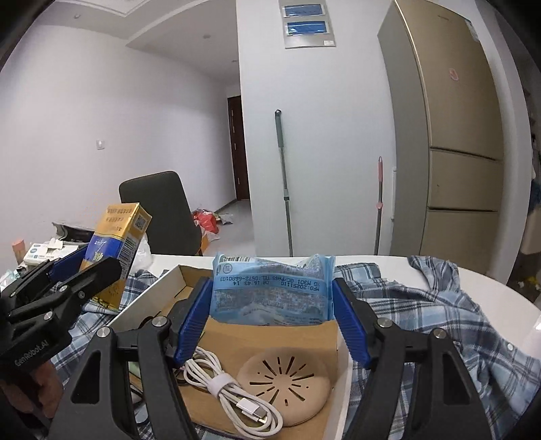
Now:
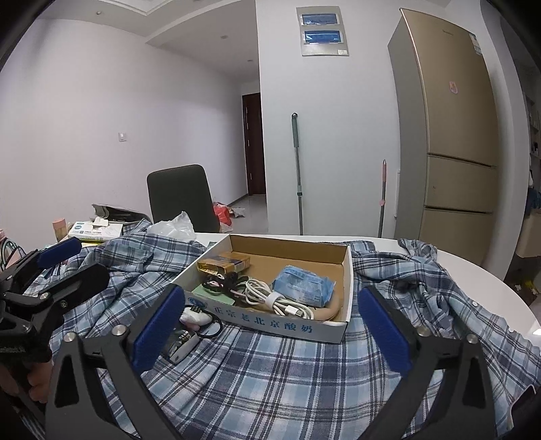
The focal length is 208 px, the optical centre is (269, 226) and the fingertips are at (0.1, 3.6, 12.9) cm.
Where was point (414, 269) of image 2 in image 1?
[445, 320]
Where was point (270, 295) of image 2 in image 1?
[217, 378]
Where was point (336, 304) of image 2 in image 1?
[323, 390]
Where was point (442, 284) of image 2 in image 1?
[482, 339]
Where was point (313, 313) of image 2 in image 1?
[282, 415]
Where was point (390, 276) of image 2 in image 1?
[408, 330]
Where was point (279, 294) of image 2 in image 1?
[230, 379]
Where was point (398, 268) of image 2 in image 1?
[420, 317]
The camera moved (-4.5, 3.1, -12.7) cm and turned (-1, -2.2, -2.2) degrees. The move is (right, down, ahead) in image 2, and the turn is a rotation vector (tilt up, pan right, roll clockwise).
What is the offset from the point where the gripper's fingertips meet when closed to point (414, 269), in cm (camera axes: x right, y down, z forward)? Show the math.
Same point in image 1: (445, 320)
Lens distortion: too large to triangulate
Estimated depth ≈ 25.4 cm
Right of the camera ≈ 21.9 cm
Down from the camera ≈ 6.5 cm
Offset = (right, down, depth) - fingertips = (21.9, 6.5, 25.4) - (0.1, 3.6, 12.9) = (21.8, 2.9, 12.5) cm
If I closed now, would that point be between the fingertips? no
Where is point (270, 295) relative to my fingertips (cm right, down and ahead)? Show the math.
Same point in image 1: (217, 378)
Lens distortion: too large to triangulate
Estimated depth ≈ 25.7 cm
Right of the camera ≈ 0.2 cm
Down from the camera ≈ 8.9 cm
Offset = (right, down, depth) - fingertips = (0.2, 8.9, 25.7) - (0.1, 3.6, 12.9) = (0.1, 5.3, 12.8) cm
If I closed now, would that point be between the fingertips? no
